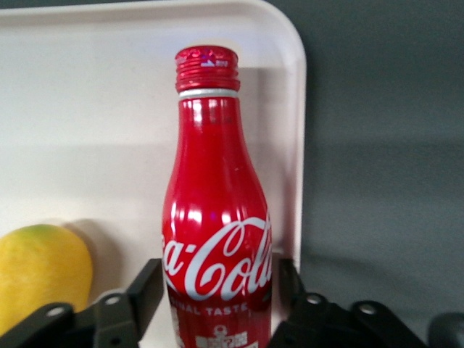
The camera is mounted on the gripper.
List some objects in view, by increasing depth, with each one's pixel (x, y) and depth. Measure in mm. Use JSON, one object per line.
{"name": "yellow mango", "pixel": [40, 265], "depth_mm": 140}
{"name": "white plastic tray", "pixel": [88, 97], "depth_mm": 163}

